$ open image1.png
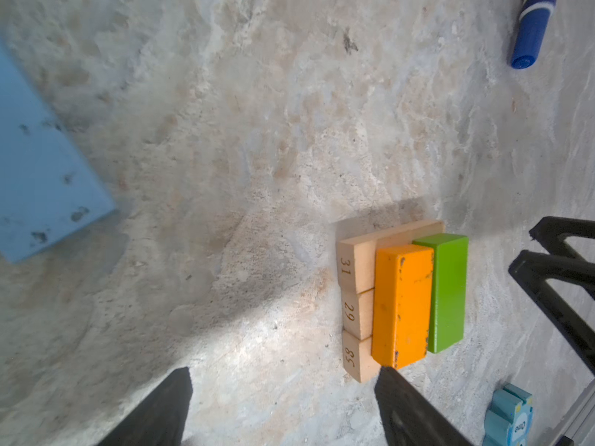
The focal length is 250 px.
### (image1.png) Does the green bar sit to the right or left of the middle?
Right.

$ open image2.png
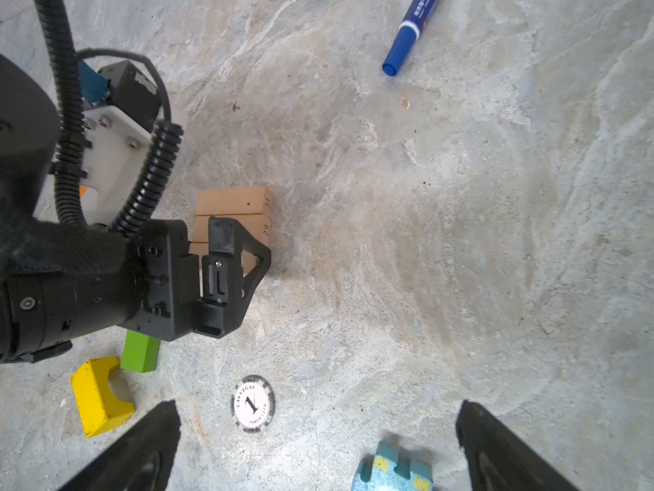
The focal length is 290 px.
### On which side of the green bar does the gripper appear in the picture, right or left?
Right.

